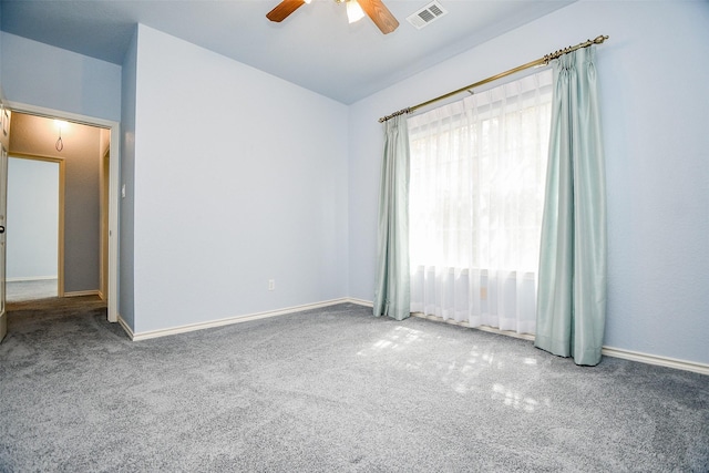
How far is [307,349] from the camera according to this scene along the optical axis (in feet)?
7.47

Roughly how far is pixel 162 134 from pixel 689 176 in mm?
3801

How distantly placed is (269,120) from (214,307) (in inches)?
79.8

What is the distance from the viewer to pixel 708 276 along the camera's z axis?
5.91 feet

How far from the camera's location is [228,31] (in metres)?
2.62

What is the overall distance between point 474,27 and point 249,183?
8.14 ft

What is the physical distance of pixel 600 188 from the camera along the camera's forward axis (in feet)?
6.62

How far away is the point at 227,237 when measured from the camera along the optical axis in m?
2.98

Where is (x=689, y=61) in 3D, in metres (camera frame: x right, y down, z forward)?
(2.06, -1.07, 1.87)

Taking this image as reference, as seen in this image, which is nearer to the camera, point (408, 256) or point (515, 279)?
point (515, 279)

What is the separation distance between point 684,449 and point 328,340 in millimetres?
1980

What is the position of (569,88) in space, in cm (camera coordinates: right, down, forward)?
(154, -106, 218)

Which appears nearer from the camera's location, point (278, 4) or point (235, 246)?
point (278, 4)

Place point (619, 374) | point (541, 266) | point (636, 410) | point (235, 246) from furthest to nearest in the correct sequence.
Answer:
point (235, 246)
point (541, 266)
point (619, 374)
point (636, 410)

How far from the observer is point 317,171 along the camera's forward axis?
3764 millimetres

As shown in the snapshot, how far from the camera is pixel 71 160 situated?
4.59 metres

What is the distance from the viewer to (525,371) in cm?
188

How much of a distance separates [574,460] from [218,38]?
11.9ft

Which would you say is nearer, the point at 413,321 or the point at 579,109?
the point at 579,109

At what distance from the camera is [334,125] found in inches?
156

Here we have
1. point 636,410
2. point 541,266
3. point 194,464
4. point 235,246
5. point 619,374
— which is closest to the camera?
point 194,464

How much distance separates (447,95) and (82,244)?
5595 millimetres

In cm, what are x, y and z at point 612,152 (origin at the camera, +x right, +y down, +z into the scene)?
(178, -58, 210)
